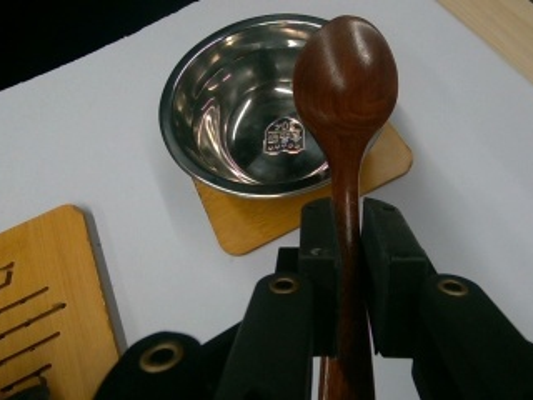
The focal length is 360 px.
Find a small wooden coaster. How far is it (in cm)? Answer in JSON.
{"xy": [35, 332], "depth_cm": 20.9}
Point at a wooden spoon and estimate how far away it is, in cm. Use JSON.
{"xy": [343, 80], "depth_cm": 11.9}
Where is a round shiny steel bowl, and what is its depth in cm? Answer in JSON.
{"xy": [242, 145], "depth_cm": 25.7}
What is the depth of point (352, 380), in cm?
8.3
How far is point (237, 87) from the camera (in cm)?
25.7
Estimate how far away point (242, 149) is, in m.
0.26
